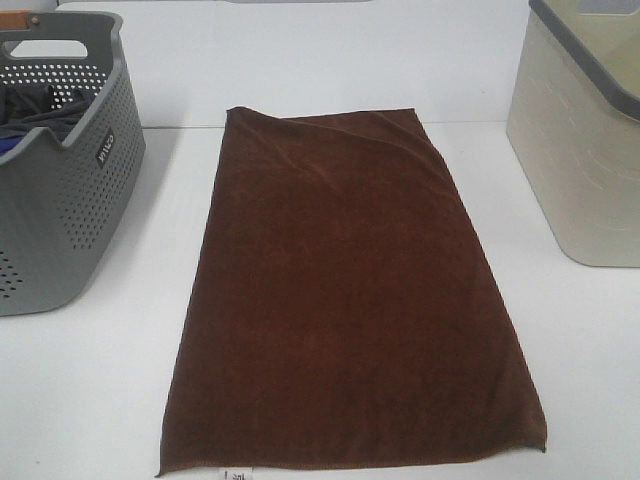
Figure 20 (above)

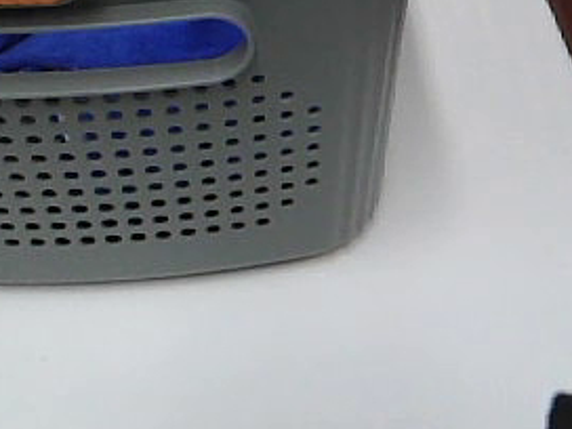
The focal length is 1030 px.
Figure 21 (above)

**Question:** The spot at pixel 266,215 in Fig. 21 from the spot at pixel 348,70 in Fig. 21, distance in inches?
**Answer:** About 3.2 inches, straight-line.

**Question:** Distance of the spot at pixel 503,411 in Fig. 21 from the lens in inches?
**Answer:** Depth: 16.3 inches.

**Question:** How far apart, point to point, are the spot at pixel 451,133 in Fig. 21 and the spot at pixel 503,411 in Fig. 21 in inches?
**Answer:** 6.1 inches

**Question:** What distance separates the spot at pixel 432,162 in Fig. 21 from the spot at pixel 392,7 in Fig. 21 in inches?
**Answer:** ~6.0 inches

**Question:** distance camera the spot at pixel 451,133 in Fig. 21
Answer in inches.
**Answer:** It's 20.2 inches away.

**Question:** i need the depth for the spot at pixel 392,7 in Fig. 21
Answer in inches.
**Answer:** 14.1 inches or so.

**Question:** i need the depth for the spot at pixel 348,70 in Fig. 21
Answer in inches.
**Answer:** I'd say 14.5 inches.

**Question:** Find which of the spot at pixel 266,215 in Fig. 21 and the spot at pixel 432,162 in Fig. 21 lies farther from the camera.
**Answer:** My answer is the spot at pixel 432,162 in Fig. 21.

